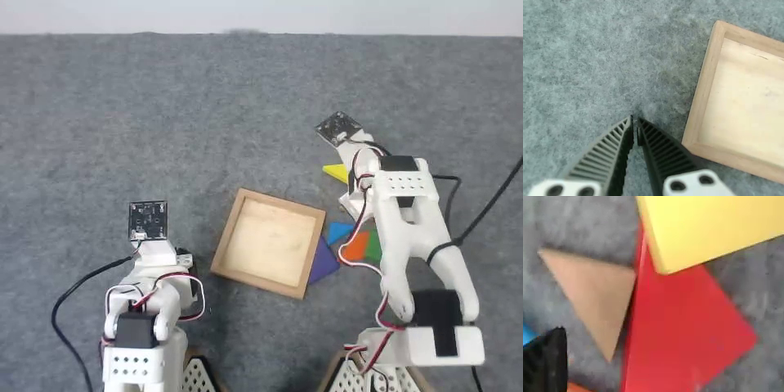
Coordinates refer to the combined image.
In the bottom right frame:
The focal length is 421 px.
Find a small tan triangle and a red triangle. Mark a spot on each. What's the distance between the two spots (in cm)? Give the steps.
Small tan triangle: at (594, 290), depth ≈ 14.8 cm
Red triangle: at (678, 333), depth ≈ 15.5 cm
Gap across the image ≈ 3.5 cm
Depth gap = 15.5 - 14.8 = 0.7 cm
Total distance = √(gap across the image² + depth gap²) = √(3.5² + 0.7²) = 3.6 cm
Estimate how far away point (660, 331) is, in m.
0.154
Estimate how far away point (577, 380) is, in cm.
16.3
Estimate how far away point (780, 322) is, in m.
0.165
